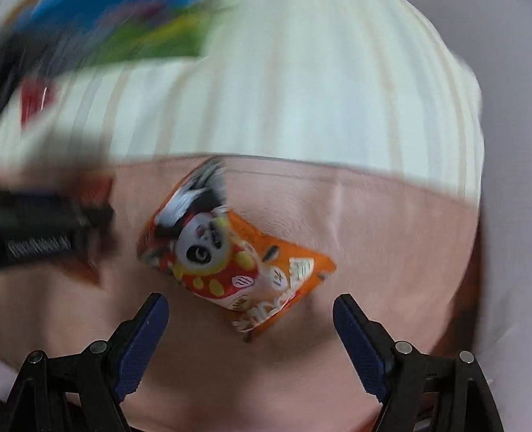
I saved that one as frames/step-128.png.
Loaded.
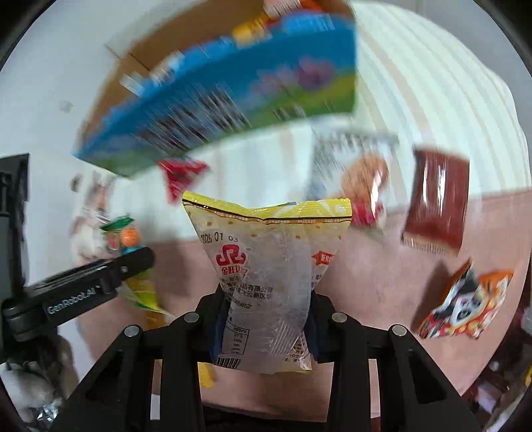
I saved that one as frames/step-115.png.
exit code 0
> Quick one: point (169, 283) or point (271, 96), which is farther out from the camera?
Point (169, 283) is farther.
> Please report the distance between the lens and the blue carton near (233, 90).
Estimated at 12.3 cm.
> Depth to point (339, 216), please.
Close to 8.5 cm.
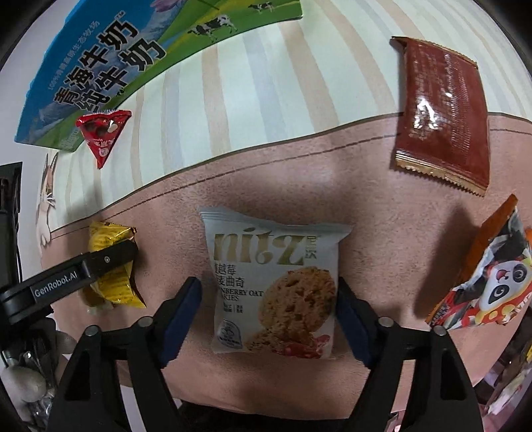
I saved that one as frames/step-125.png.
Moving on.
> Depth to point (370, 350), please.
Around 5.7 cm.
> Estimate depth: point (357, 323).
That's 7.0 cm.
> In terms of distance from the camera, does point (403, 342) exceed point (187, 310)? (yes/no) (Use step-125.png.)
No
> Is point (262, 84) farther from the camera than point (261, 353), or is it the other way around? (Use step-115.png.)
Point (262, 84) is more distant.
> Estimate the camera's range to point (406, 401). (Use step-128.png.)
Point (406, 401) sits about 4.3 cm away.
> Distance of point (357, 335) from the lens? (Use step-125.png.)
6.8 cm.
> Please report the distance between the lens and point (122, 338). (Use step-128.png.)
The camera is 6.8 cm from point (122, 338).
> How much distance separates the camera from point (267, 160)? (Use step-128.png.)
Roughly 14.8 cm.
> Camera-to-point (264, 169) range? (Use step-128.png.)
Approximately 14.7 cm.
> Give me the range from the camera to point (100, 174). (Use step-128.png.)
Point (100, 174) sits about 14.8 cm away.
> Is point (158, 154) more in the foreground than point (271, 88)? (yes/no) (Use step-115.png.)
No
